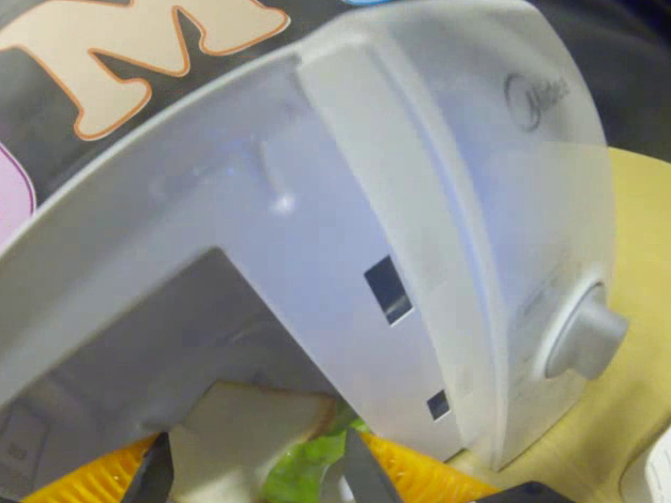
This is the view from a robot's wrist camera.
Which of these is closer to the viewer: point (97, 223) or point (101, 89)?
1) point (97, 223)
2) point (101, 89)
1)
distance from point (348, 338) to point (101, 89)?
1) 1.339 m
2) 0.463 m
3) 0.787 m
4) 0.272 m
2)
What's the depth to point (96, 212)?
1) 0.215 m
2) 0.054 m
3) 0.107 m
2)
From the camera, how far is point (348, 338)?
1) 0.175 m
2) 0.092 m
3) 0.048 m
2)
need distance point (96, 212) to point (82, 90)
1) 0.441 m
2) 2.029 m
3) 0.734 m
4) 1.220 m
1)
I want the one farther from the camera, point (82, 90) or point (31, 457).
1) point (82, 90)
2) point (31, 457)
1)
